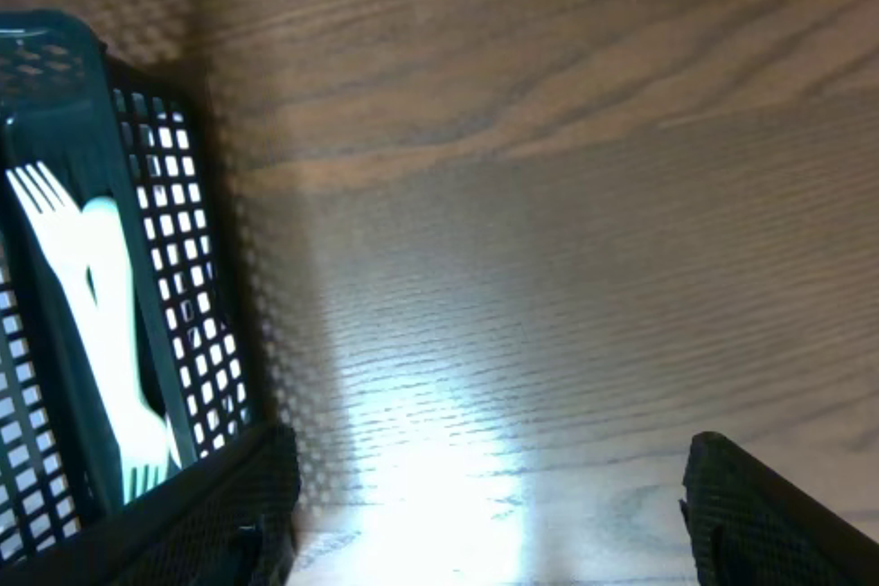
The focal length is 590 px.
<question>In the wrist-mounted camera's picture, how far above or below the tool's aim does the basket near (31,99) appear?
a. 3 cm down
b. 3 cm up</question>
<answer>b.</answer>
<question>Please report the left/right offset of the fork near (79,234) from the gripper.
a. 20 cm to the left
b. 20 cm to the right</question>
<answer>a.</answer>
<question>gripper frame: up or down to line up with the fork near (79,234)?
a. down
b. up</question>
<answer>a.</answer>
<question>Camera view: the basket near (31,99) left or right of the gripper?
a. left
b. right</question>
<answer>a.</answer>
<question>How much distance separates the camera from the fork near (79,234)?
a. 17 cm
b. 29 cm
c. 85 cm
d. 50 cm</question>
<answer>b.</answer>
